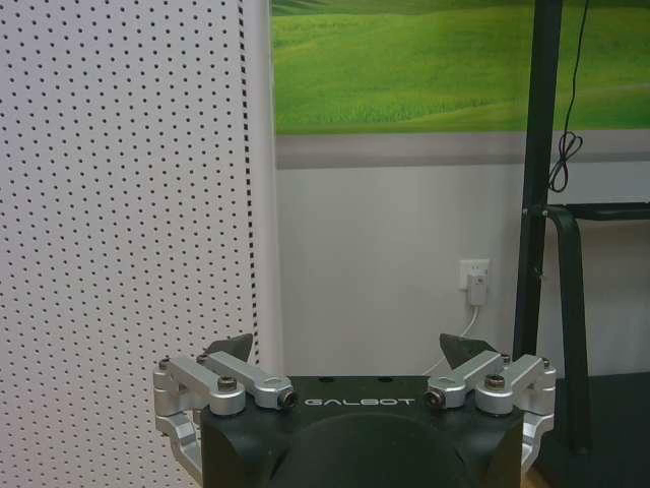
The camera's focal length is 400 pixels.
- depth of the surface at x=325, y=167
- About 40.9 inches.
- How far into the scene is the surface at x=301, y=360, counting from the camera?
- About 44.5 inches.
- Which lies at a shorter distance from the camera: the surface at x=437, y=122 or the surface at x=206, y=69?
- The surface at x=206, y=69.
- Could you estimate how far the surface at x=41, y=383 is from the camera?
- About 21.4 inches.
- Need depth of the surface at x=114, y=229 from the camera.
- About 20.3 inches.
